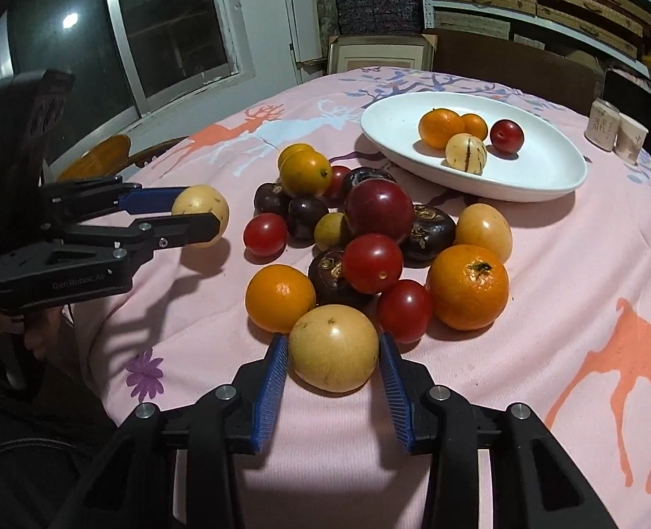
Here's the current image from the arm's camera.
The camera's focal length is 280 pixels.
Of the round yellow fruit at x=333, y=347 and the point at x=439, y=418, which sits deeper in the scene? The round yellow fruit at x=333, y=347
Depth estimate for the point at x=425, y=397, please. No need to be exact. 72 millimeters
Which lies at the greater depth: the point at x=421, y=288 or the point at x=314, y=236? The point at x=314, y=236
How far away from the viewer does the point at x=362, y=193 sit? No need to be exact. 145 millimeters
the depth at the point at x=270, y=120? No need to be exact. 387 millimeters
So how far away from us is the point at x=419, y=359 in this picture? No need to be exact. 127 millimeters
